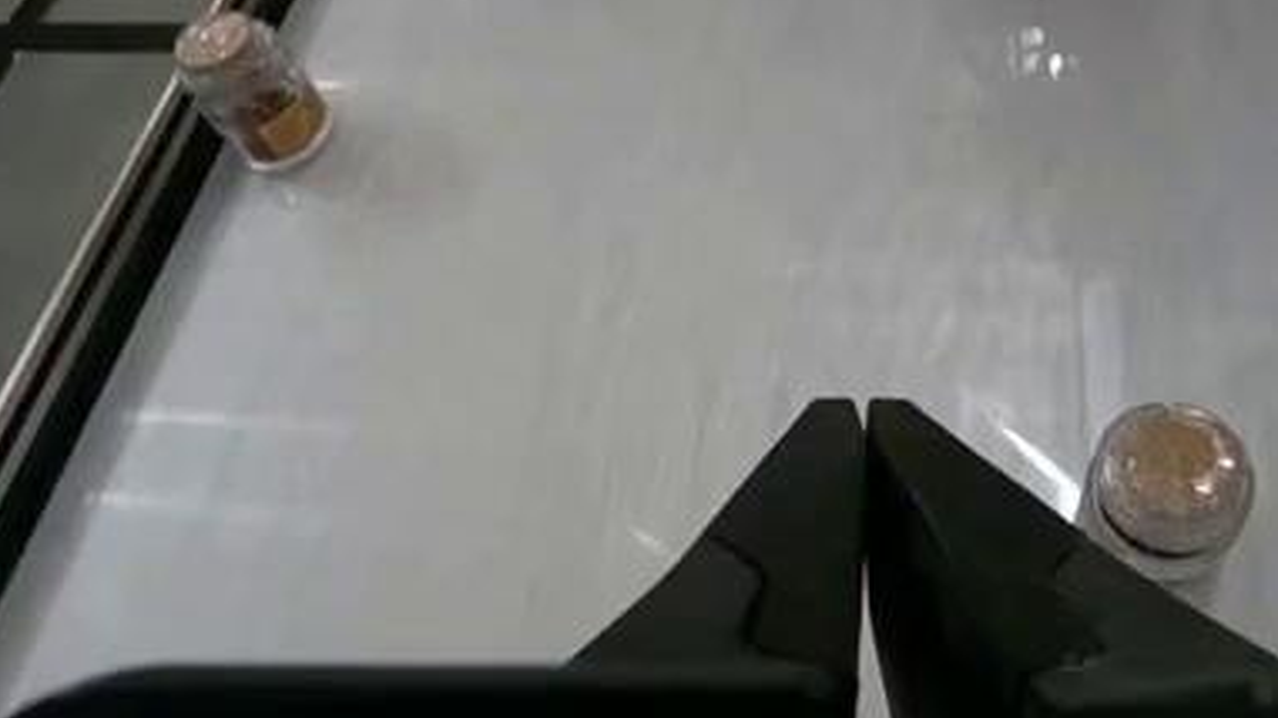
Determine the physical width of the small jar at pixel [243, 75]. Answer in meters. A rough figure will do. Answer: Approx. 0.04 meters.
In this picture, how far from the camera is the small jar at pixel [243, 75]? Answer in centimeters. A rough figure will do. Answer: Approx. 41 centimeters.
